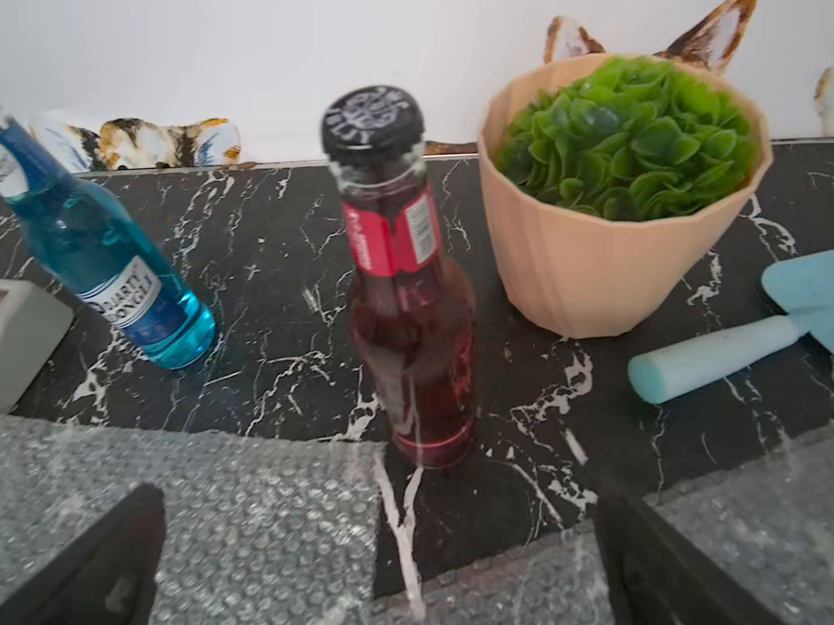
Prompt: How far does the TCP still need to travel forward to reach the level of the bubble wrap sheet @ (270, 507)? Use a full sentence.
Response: The axial distance from the jaws to the bubble wrap sheet @ (270, 507) is 11.1 cm.

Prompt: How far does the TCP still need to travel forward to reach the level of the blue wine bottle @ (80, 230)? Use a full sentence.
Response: The axial distance from the jaws to the blue wine bottle @ (80, 230) is 15.7 cm.

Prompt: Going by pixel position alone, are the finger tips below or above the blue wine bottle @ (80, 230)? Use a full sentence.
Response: The finger tips appear below the blue wine bottle @ (80, 230) in the photo.

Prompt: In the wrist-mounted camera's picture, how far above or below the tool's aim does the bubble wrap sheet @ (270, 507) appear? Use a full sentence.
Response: According to the wrist camera, the bubble wrap sheet @ (270, 507) sits relative to the claw's center line at 15.8 cm down.

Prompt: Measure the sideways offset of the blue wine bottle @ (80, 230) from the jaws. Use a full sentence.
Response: The lateral offset of the blue wine bottle @ (80, 230) from the gripper fingertips is 16.8 cm left.

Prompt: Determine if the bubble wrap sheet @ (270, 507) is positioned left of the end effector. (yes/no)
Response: yes

